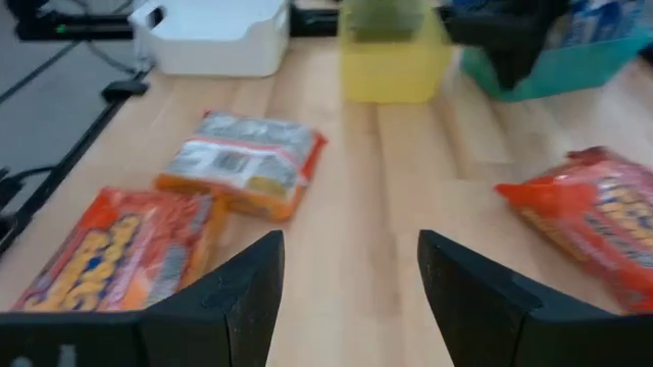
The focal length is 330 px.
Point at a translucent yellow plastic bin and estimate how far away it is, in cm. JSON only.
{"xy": [391, 70], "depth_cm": 38.0}
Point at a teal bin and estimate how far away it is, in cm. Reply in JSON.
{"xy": [574, 67], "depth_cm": 39.7}
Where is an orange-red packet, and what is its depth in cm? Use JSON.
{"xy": [133, 255], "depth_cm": 23.0}
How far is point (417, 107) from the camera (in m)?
0.408
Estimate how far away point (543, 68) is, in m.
0.386
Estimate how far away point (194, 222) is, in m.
0.253
